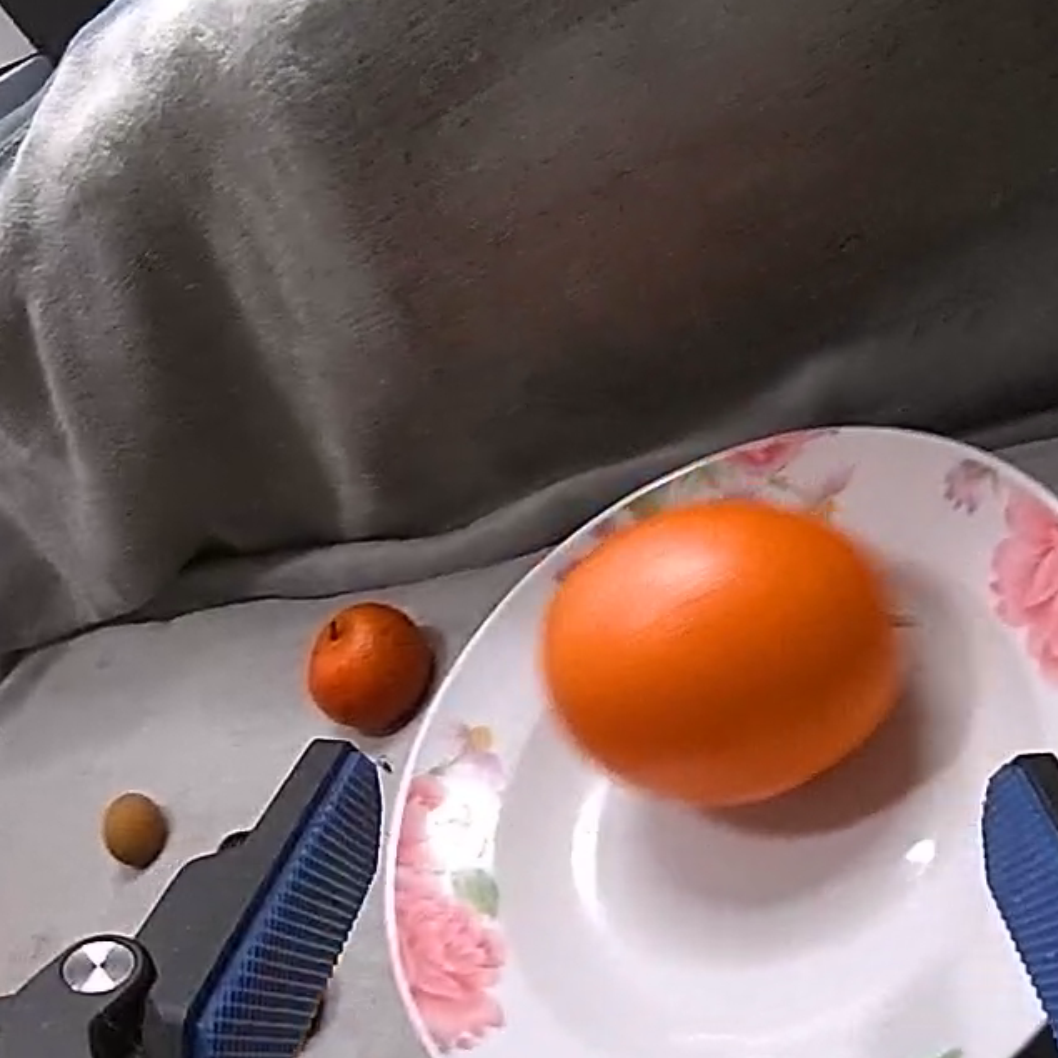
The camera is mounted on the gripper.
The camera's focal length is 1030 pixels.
From the look of it, the large orange at pixel (717, 652) is 7.6 in from the camera.
The estimated distance from the white floral plate at pixel (680, 998) to the large orange at pixel (717, 652) is 3.1 in.
The width of the large orange at pixel (717, 652) is 2.8 in.
